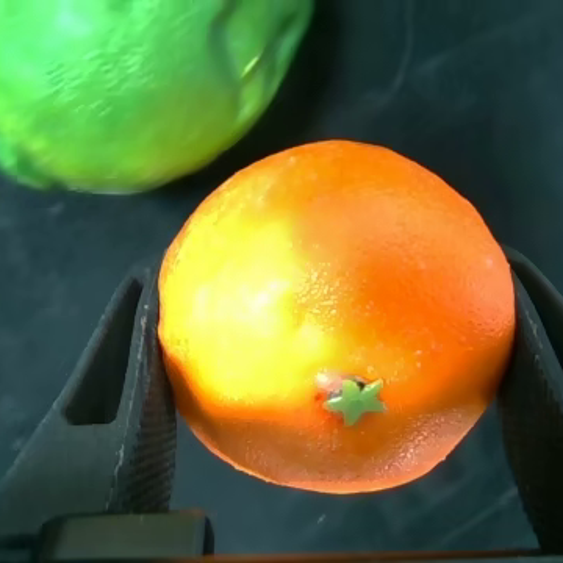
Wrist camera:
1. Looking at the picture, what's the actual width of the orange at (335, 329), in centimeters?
~6.4 centimeters
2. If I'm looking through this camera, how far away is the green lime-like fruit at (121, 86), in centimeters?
~8.7 centimeters
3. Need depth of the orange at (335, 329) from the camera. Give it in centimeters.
~7.6 centimeters
